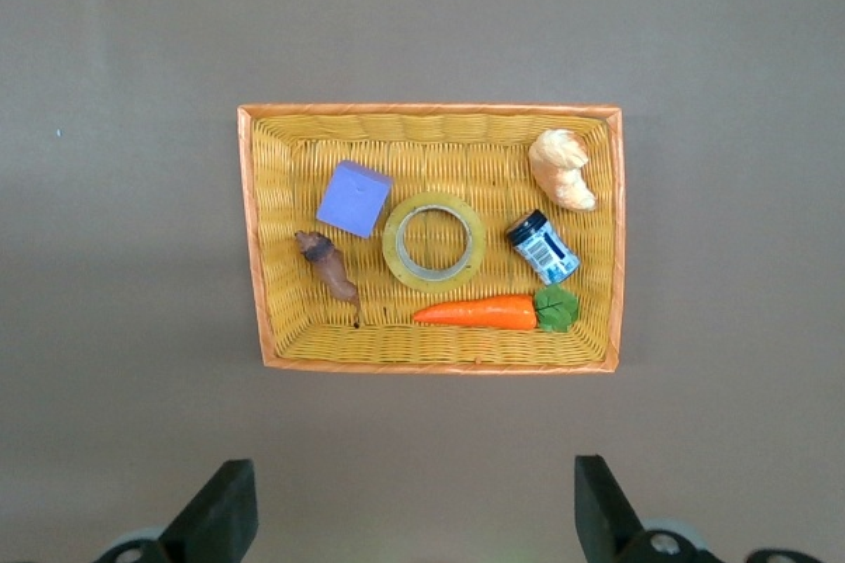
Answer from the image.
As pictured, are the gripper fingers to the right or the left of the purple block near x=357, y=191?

right

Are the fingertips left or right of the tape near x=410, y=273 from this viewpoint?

right

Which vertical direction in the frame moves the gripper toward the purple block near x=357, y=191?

up

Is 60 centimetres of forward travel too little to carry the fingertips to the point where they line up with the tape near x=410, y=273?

no

